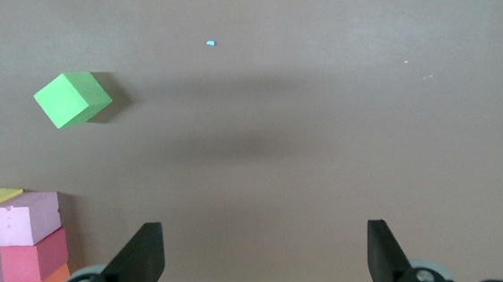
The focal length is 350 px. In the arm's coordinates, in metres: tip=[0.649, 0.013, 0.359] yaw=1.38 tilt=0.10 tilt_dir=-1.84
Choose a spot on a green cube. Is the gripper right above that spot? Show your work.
Green cube: pixel (74, 97)
Where the gripper would land: (304, 112)
Error right in the picture ≈ -0.318 m
Error up in the picture ≈ 0.032 m
Picture right, in the arm's axes = (cos(yaw), sin(yaw)) = (cos(1.38), sin(1.38)) = (0.190, 0.982)
Picture up, in the arm's axes = (-sin(yaw), cos(yaw)) = (-0.982, 0.190)
Move = error right × picture right + error up × picture up = -0.318 × (0.190, 0.982) + 0.032 × (-0.982, 0.190) = (-0.092, -0.306) m
New position = tip + move = (0.649, 0.013) + (-0.092, -0.306) = (0.557, -0.293) m
Length of the move = √((-0.092)² + (-0.306)²) = 0.320 m
Lined up (within 0.02 m)? 0.320 ≥ 0.02, so no
